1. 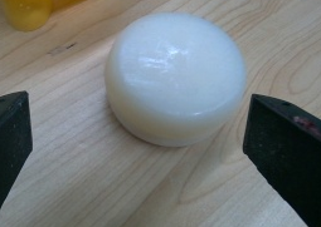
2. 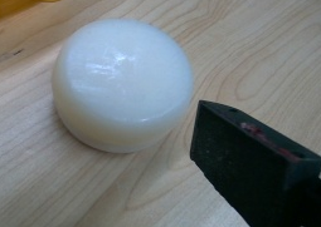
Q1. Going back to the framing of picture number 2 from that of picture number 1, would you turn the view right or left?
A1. right

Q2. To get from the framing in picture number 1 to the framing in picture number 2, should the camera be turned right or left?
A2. right

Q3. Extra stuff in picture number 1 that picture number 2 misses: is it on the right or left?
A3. left

